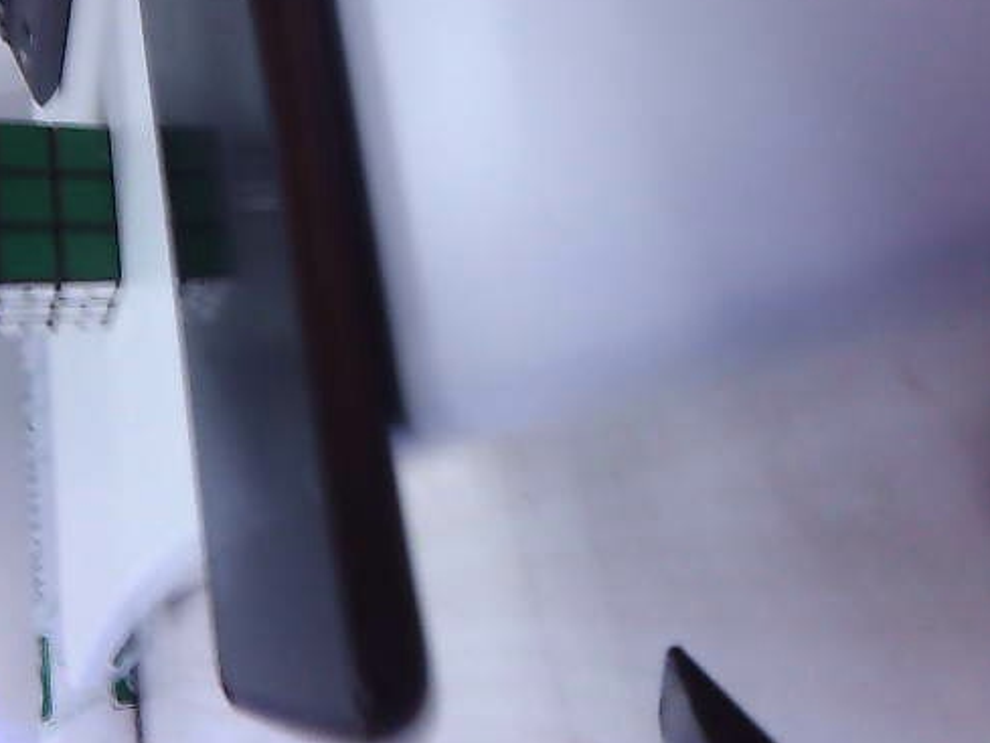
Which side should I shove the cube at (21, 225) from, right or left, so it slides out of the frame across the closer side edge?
right
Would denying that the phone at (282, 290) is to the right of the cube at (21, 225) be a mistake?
yes
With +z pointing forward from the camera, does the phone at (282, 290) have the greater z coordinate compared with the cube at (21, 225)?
no
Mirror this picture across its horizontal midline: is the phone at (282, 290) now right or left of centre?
left
